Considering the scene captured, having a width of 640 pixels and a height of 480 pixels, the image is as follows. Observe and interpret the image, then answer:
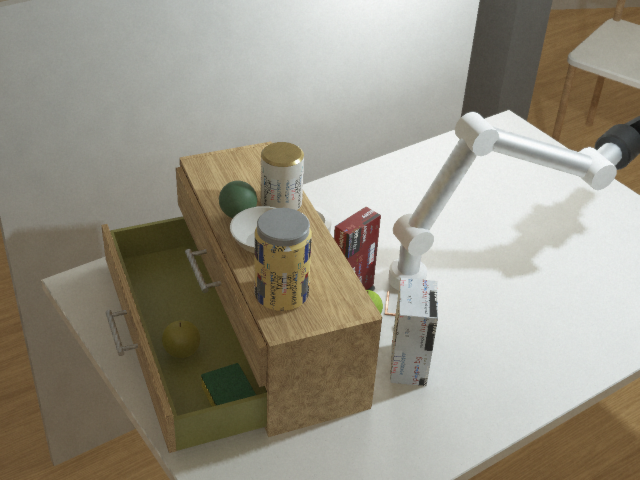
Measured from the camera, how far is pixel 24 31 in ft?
5.570

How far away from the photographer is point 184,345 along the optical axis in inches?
63.43

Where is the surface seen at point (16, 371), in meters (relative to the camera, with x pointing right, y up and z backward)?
(-0.851, -0.369, -2.634)

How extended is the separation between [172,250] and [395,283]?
1.471 feet

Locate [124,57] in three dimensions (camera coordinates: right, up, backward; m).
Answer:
(-0.385, 0.359, -1.849)

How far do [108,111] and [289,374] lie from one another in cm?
74.4

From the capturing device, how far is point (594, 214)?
2.049 m

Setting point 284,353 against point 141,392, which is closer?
point 284,353

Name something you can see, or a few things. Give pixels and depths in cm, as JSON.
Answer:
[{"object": "jar", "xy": [282, 259], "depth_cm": 139.1}]

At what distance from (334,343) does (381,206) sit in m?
0.639

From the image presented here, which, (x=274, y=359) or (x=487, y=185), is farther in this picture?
(x=487, y=185)

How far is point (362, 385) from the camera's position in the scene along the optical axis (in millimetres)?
1544

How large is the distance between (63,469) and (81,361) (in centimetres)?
33.6

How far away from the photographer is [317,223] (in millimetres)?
1640

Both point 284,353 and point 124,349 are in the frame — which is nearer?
point 284,353

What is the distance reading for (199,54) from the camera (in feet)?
6.393

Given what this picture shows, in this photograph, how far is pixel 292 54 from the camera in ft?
6.873

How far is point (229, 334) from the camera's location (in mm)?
1698
